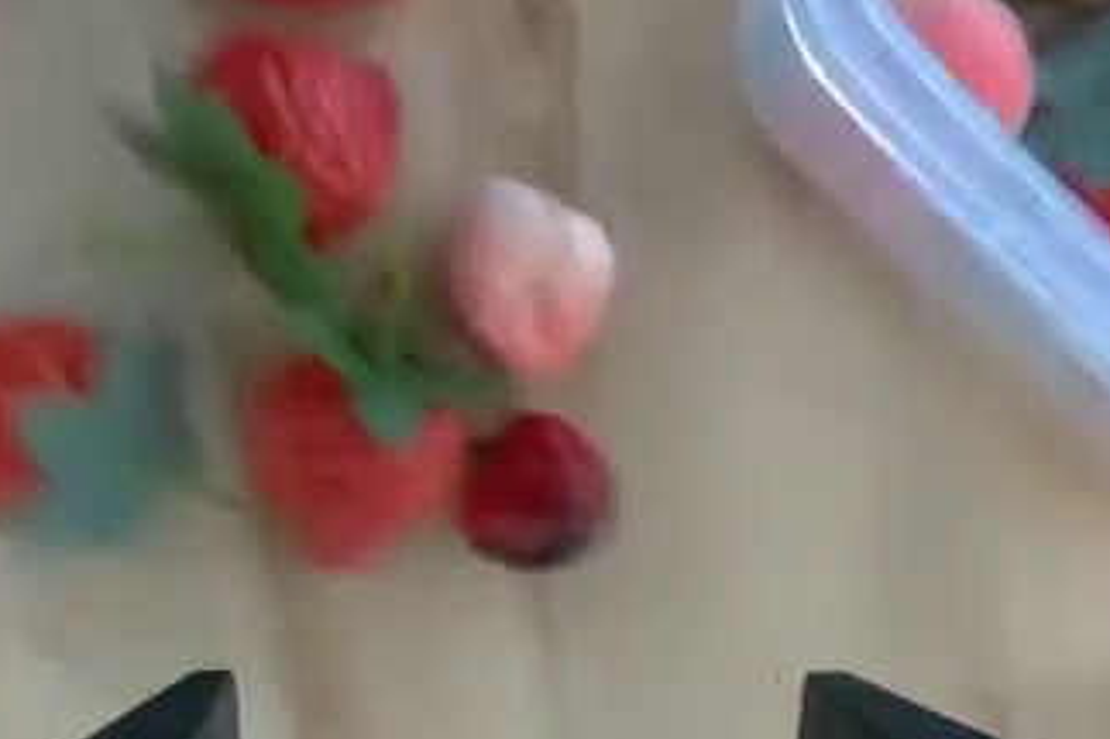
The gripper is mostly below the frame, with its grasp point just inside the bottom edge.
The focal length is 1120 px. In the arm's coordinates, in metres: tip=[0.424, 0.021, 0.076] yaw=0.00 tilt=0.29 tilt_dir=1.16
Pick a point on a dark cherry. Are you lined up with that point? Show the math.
Dark cherry: pixel (534, 489)
Going straight down, the gripper lands at: (454, 598)
Error right in the image ~ 0.010 m
Error up in the image ~ 0.020 m
Image right, in the arm's axes = (cos(yaw), sin(yaw)) = (cos(0.00), sin(0.00)) = (1.000, 0.000)
Image up, in the arm's axes = (-sin(yaw), cos(yaw)) = (0.000, 1.000)
Move = error right * image right + error up * image up = 0.010 * (1.000, 0.000) + 0.020 * (0.000, 1.000) = (0.010, 0.020) m
Target = tip + move = (0.424, 0.021) + (0.010, 0.020) = (0.434, 0.041) m
Length of the move = sqrt(0.010**2 + 0.020**2) = 0.022 m
Lined up (within 0.02 m)? 0.022 >= 0.02, so no
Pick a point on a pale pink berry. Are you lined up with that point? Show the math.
Pale pink berry: pixel (530, 276)
Going straight down, the gripper lands at: (454, 598)
Error right in the image ~ 0.009 m
Error up in the image ~ 0.051 m
Image right, in the arm's axes = (cos(yaw), sin(yaw)) = (cos(0.00), sin(0.00)) = (1.000, 0.000)
Image up, in the arm's axes = (-sin(yaw), cos(yaw)) = (0.000, 1.000)
Move = error right * image right + error up * image up = 0.009 * (1.000, 0.000) + 0.051 * (0.000, 1.000) = (0.009, 0.051) m
Target = tip + move = (0.424, 0.021) + (0.009, 0.051) = (0.433, 0.072) m
Length of the move = sqrt(0.009**2 + 0.051**2) = 0.052 m
Lined up (within 0.02 m)? 0.052 >= 0.02, so no
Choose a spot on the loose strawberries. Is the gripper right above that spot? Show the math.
Loose strawberries: pixel (324, 462)
Going straight down, the gripper lands at: (454, 598)
Error right in the image ~ -0.021 m
Error up in the image ~ 0.024 m
Image right, in the arm's axes = (cos(yaw), sin(yaw)) = (cos(0.00), sin(0.00)) = (1.000, 0.000)
Image up, in the arm's axes = (-sin(yaw), cos(yaw)) = (0.000, 1.000)
Move = error right * image right + error up * image up = -0.021 * (1.000, 0.000) + 0.024 * (0.000, 1.000) = (-0.021, 0.024) m
Target = tip + move = (0.424, 0.021) + (-0.021, 0.024) = (0.403, 0.045) m
Length of the move = sqrt((-0.021)**2 + 0.024**2) = 0.032 m
Lined up (within 0.02 m)? 0.032 >= 0.02, so no
